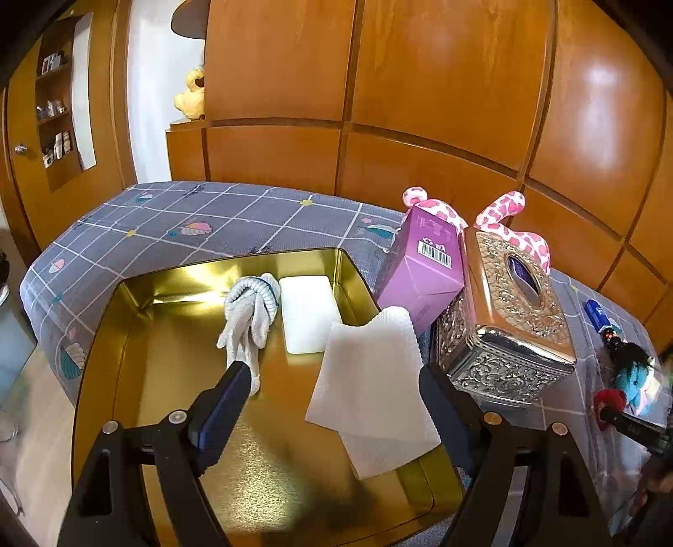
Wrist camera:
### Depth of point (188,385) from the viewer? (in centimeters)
Close to 20.3 cm.

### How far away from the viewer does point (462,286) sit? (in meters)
Approximately 0.198 m.

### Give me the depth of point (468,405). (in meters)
0.073 m from the camera.

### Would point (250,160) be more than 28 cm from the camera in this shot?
yes

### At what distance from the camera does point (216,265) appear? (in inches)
About 10.3 in.

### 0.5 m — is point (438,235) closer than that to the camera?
yes

